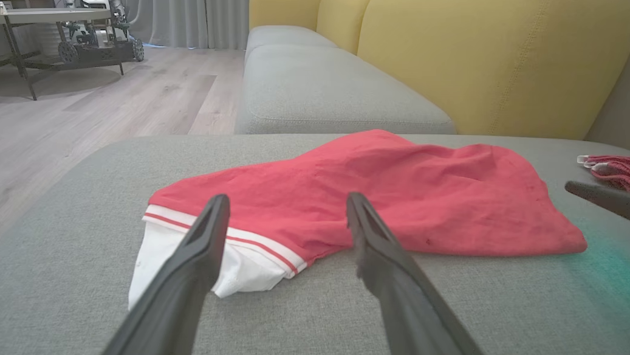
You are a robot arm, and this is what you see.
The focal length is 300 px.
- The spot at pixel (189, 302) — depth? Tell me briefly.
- The depth of the spot at pixel (189, 302) is 6.5 cm.
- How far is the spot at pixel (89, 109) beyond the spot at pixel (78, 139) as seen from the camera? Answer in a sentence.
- Relative to the camera, the spot at pixel (89, 109) is deeper than the spot at pixel (78, 139) by 29.5 cm.
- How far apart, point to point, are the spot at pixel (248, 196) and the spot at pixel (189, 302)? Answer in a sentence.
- The segment joining the spot at pixel (248, 196) and the spot at pixel (189, 302) has a length of 22.6 cm.
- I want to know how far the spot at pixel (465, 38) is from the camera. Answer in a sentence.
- Along the camera's viewing axis, the spot at pixel (465, 38) is 81.3 cm out.
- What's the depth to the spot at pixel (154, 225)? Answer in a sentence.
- The spot at pixel (154, 225) lies at roughly 25.5 cm from the camera.
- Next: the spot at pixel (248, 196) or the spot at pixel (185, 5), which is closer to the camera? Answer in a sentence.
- Out of the spot at pixel (248, 196) and the spot at pixel (185, 5), closest to the camera is the spot at pixel (248, 196).
